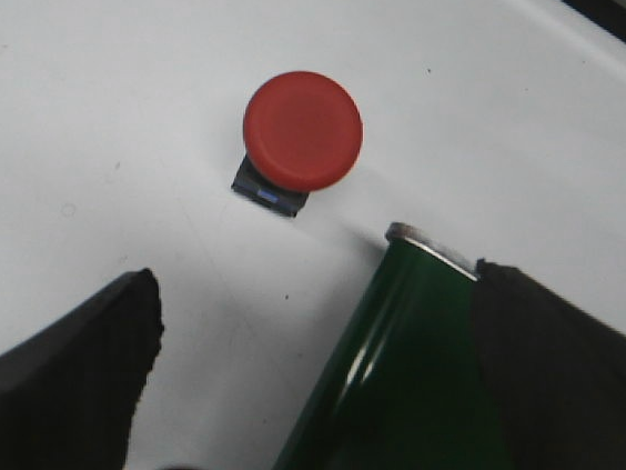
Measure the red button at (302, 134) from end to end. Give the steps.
Actual span ~ 3.9 cm
Opposite edges: (289, 72), (315, 189)
Span in the image = sqrt((315 - 289)**2 + (189 - 72)**2) = 120 px
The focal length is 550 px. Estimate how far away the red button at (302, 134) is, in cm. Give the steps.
Distance from the camera = focal length * actual span / span in the image = 550 * 3.9 / 120 = 17.9 cm
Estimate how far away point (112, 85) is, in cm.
23.7
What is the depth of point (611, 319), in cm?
26.5
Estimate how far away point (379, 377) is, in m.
0.171
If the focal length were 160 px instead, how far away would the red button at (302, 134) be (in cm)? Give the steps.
Distance from the camera = focal length * actual span / span in the image = 160 * 3.9 / 120 = 5.2 cm
